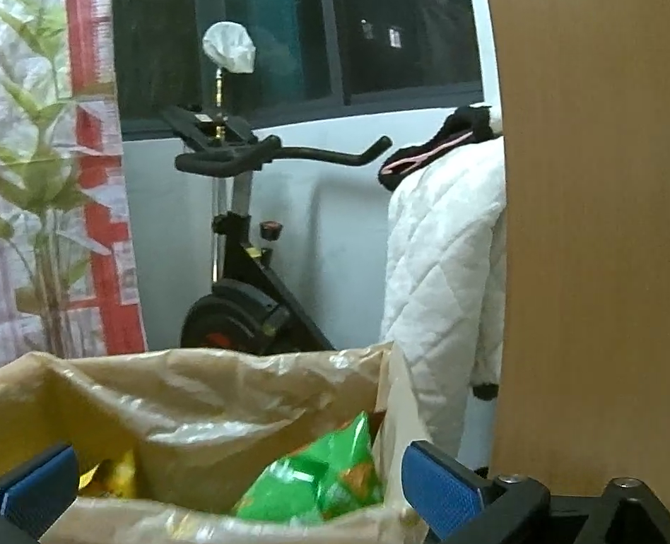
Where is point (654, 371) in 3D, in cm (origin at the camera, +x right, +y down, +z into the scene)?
(32.9, 9.0, 45.9)

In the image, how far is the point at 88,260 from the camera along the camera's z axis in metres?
1.045

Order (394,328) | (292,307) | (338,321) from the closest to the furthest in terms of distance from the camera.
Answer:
(394,328) → (292,307) → (338,321)

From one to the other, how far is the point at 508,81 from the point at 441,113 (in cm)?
69.4

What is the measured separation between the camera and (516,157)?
521 mm

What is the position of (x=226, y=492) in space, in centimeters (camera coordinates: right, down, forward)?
(-8.0, 16.7, 37.1)

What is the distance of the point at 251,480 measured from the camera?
0.369 metres

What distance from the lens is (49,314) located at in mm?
982

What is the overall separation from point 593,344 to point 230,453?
37.8cm

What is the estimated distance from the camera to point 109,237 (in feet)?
3.545

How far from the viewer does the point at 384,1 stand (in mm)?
1344

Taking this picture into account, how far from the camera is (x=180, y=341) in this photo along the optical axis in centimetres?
150.2

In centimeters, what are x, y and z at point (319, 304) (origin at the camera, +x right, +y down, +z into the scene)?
(-4.6, 9.2, 151.6)

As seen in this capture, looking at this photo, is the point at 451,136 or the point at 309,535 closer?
the point at 309,535

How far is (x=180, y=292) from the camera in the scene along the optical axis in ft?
5.249

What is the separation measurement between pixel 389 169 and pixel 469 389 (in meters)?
0.462

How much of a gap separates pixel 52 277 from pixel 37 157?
254 mm

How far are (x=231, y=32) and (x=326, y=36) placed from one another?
34.3cm

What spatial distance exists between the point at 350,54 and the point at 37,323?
1117mm

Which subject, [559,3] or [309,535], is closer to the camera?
[309,535]

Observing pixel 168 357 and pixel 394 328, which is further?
pixel 394 328

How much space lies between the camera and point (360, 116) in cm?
133.7

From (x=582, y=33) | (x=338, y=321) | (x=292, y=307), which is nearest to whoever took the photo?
(x=582, y=33)
